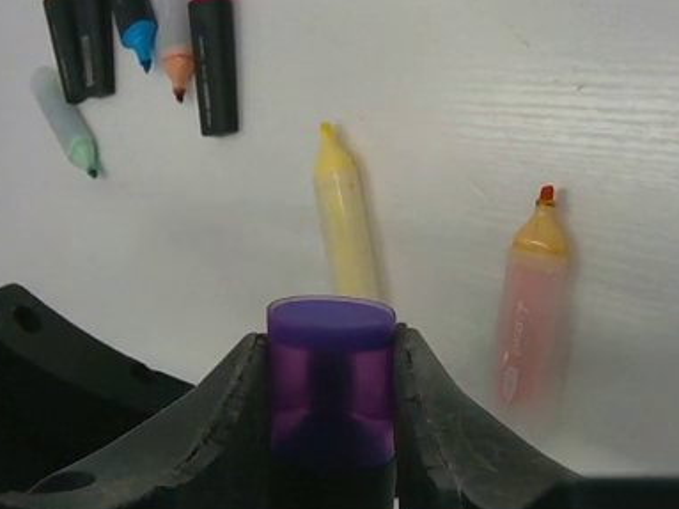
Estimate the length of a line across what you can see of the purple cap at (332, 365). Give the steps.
True size ≈ 3.4 cm
Edge pixels: (332, 297), (332, 467)
Size in pixels = 467 − 297 = 170 px
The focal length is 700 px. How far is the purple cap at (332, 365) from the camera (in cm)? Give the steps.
Depth = focal length × true size / size in pixels = 700 × 3.4 / 170 = 14.0 cm
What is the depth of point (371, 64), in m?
0.321
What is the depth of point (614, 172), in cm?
25.4
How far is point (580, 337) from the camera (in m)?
0.265
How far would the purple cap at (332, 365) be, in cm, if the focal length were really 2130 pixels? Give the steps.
Depth = focal length × true size / size in pixels = 2130 × 3.4 / 170 = 42.6 cm
